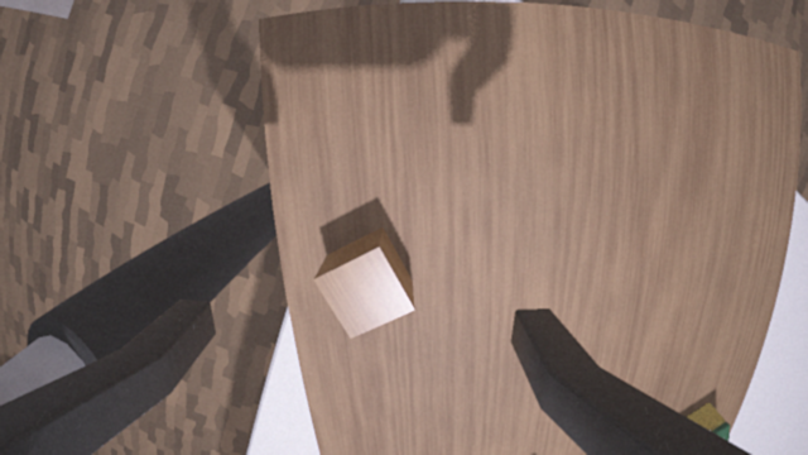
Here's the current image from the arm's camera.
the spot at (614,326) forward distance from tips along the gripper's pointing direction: 11.0 centimeters.
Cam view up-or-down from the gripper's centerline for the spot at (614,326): Down.
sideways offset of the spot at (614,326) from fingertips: 14.1 centimeters right.
